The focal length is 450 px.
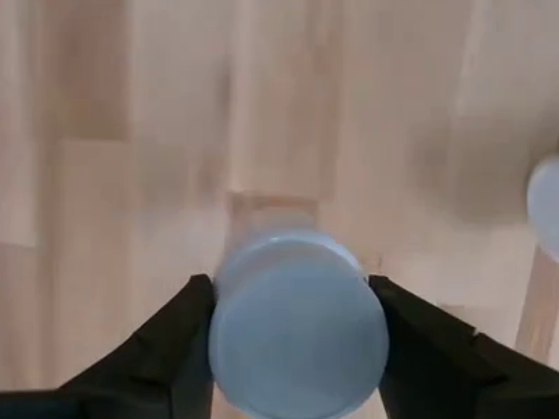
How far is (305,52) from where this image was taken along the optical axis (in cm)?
18.3

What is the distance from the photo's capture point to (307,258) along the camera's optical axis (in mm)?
90

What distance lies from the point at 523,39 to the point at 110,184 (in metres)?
0.18

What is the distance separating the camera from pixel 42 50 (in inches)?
7.15

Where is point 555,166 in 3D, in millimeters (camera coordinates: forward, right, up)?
(172, 102, 16)

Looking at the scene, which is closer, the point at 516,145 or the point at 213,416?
the point at 516,145

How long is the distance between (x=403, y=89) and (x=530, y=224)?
8.0 centimetres

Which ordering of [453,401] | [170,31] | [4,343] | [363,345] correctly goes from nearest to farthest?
1. [453,401]
2. [363,345]
3. [170,31]
4. [4,343]

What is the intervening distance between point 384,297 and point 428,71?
0.12 metres

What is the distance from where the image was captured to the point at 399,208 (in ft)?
0.65

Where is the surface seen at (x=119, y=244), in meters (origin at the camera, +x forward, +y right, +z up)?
(0.199, -0.072, -0.016)

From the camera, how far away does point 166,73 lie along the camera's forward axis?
0.18 m

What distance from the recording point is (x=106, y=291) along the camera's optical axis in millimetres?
204

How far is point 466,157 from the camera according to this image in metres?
0.19

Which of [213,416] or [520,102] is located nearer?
[520,102]

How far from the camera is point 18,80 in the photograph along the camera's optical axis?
18.4 centimetres

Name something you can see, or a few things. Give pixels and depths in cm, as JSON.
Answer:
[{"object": "white pill bottle", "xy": [296, 329], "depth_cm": 8.8}]

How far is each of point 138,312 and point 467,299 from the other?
15.0 cm
